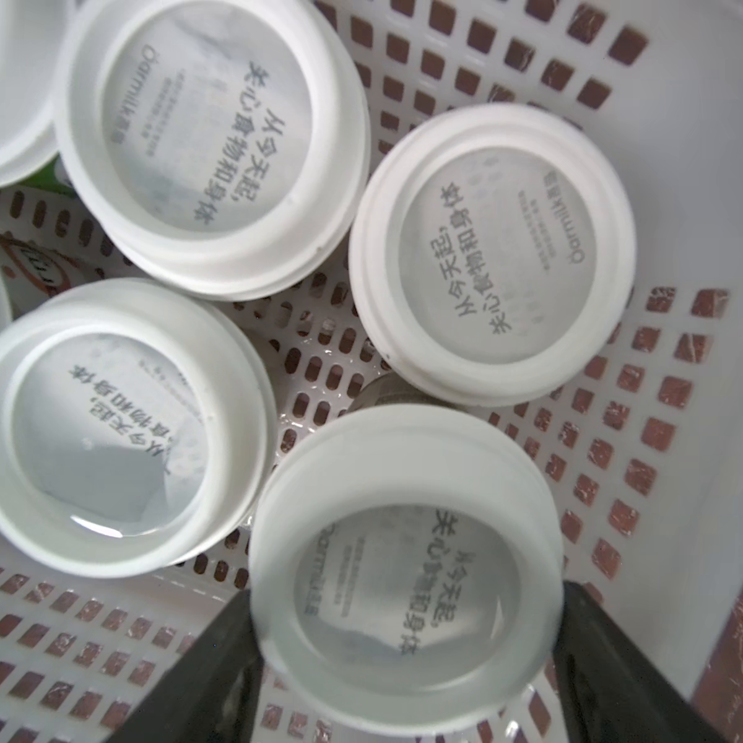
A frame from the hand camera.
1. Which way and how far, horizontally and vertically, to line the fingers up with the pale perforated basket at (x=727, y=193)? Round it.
right 7 cm / up 8 cm
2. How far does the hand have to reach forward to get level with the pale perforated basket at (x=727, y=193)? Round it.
approx. 4 cm
